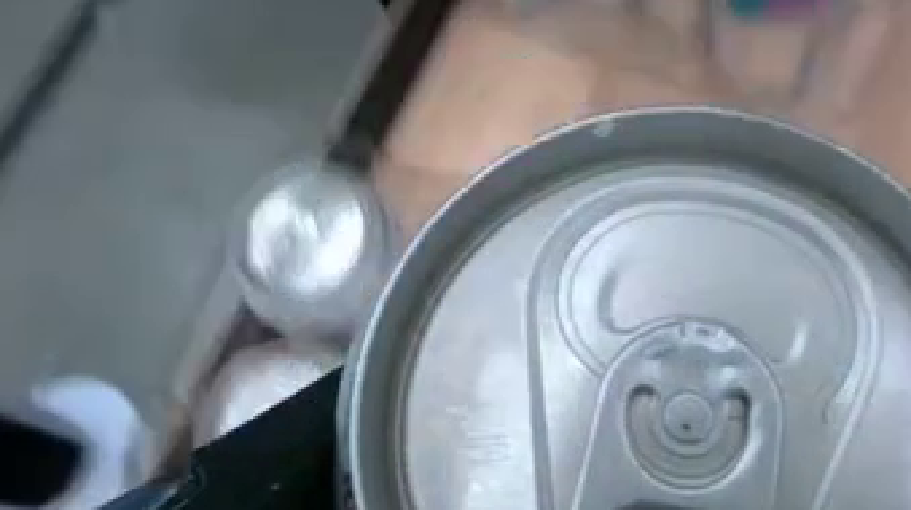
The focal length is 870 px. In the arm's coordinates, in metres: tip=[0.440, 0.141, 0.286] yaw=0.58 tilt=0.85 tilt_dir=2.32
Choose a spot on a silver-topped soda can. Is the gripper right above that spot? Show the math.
Silver-topped soda can: pixel (691, 417)
Spot straight below the gripper: (619, 403)
Gap right in the picture ≈ 0.010 m
Gap up in the picture ≈ -0.011 m
Picture right, in the arm's axes = (cos(yaw), sin(yaw)) = (cos(0.58), sin(0.58)) = (0.836, 0.548)
Picture up, in the arm's axes = (-sin(yaw), cos(yaw)) = (-0.548, 0.836)
Move = gap right × picture right + gap up × picture up = 0.010 × (0.836, 0.548) + (-0.011) × (-0.548, 0.836) = (0.014, -0.004) m
New position = tip + move = (0.440, 0.141) + (0.014, -0.004) = (0.454, 0.137) m
Length of the move = √(0.014² + (-0.004)²) = 0.015 m
Lined up (within 0.02 m)? 0.015 < 0.02, so yes
